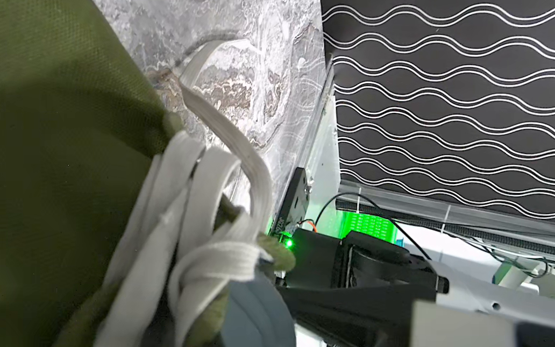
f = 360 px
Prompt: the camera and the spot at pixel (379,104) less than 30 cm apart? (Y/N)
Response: N

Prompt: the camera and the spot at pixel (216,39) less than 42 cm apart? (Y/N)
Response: Y

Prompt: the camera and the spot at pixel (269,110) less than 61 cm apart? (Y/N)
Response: Y

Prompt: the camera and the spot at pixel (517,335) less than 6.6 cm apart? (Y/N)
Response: N

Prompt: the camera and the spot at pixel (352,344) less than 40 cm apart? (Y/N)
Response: Y

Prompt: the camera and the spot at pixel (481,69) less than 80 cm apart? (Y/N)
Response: Y

